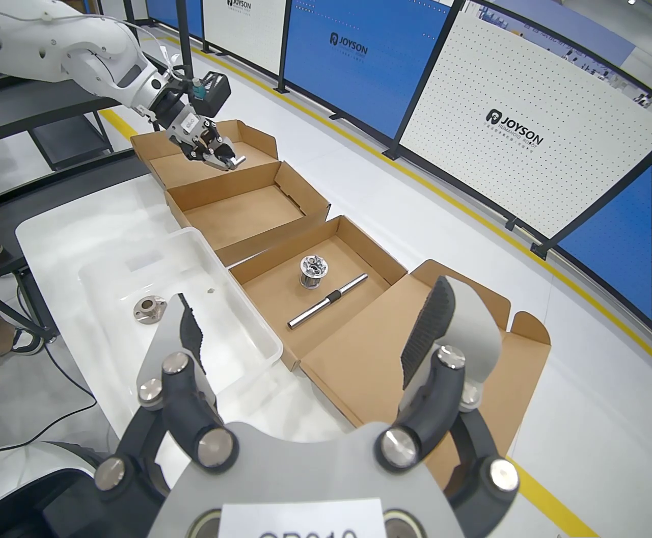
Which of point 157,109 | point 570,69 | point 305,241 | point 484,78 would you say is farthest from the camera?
point 484,78

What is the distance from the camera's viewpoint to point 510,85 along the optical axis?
4.551 feet

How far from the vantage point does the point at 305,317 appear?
47.4 cm

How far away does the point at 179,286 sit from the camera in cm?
46.1

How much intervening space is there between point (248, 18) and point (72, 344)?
117.49 inches

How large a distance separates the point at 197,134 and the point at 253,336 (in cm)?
37.3

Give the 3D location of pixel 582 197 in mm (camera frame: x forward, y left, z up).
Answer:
(1423, -1649, 406)

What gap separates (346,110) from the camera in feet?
6.742

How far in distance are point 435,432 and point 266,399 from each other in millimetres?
385

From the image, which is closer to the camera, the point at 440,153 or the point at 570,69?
the point at 570,69

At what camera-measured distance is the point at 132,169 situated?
0.643 metres

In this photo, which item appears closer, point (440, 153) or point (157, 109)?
point (157, 109)

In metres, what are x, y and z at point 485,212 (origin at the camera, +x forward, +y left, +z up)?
(1.734, -1.193, 0.359)

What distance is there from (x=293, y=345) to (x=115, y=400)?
27.1cm

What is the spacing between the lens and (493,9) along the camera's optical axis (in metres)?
1.209

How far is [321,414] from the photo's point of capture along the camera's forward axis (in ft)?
1.270

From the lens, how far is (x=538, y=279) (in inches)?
56.19

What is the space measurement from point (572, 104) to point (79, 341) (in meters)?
2.270

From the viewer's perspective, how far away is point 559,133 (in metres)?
1.361

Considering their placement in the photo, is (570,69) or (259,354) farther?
(570,69)

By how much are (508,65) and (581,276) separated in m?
1.453

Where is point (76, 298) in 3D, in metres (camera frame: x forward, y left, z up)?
(0.406, 0.420, -0.063)

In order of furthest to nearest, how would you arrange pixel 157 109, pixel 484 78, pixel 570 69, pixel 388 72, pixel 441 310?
1. pixel 388 72
2. pixel 484 78
3. pixel 570 69
4. pixel 157 109
5. pixel 441 310
